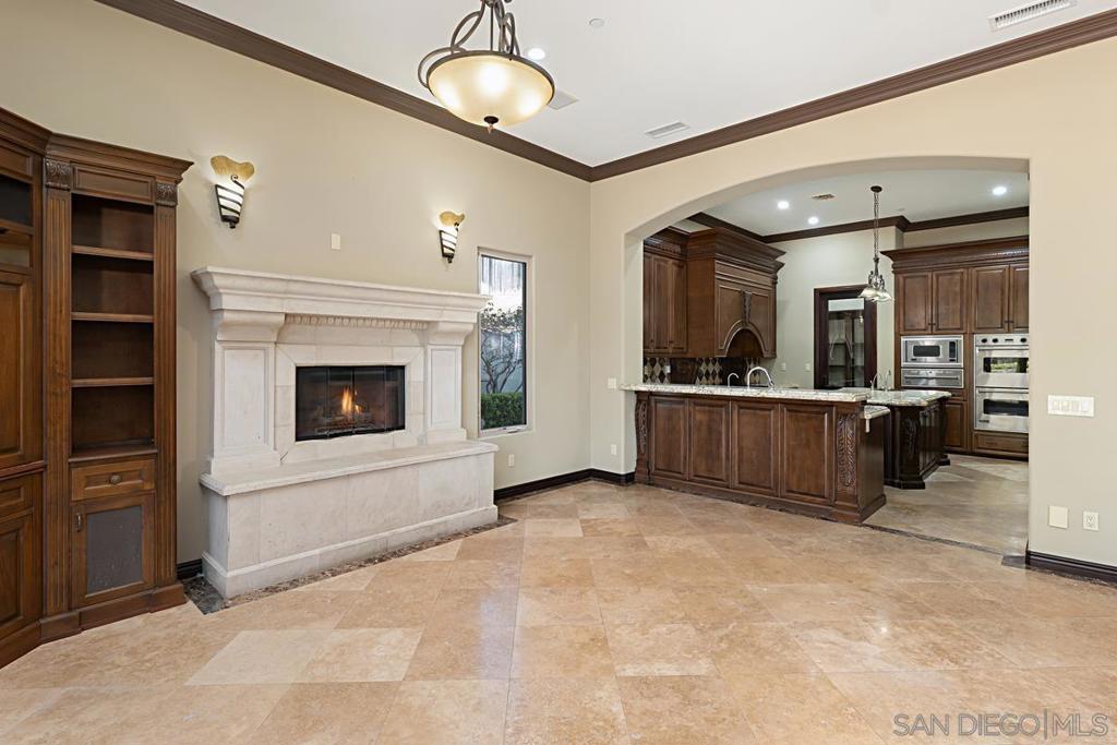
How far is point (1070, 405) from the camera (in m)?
3.342
